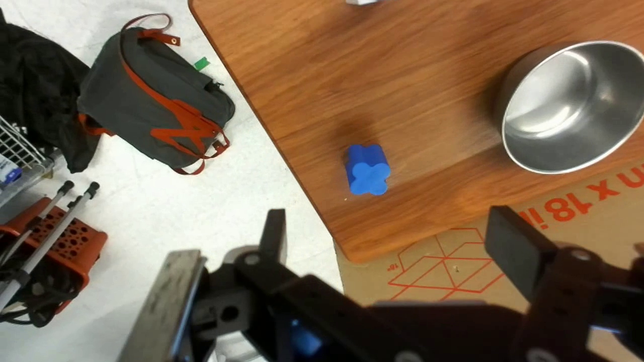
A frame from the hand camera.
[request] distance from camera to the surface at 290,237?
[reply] About 136.8 centimetres.
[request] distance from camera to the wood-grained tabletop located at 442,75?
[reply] About 34.2 centimetres.
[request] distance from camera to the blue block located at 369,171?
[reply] About 34.5 centimetres.
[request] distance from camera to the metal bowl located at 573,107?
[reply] About 35.4 centimetres.
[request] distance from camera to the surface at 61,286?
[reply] About 110.6 centimetres.
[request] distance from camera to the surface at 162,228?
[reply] About 131.3 centimetres.
